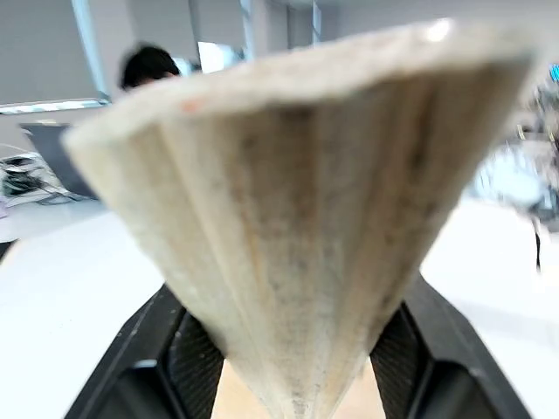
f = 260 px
camera range to pixel (288, 362) (cm): 6.8
closer: pixel (68, 332) or pixel (445, 114): pixel (445, 114)
pixel (249, 339) distance from pixel (288, 362) (cm): 1.3
pixel (445, 114) → pixel (325, 202) length (cm): 2.0
closer to viewer pixel (355, 251) vs pixel (79, 198): pixel (355, 251)
camera-to-pixel (325, 202) distance (cm): 4.3
depth to pixel (249, 339) (cm): 6.4
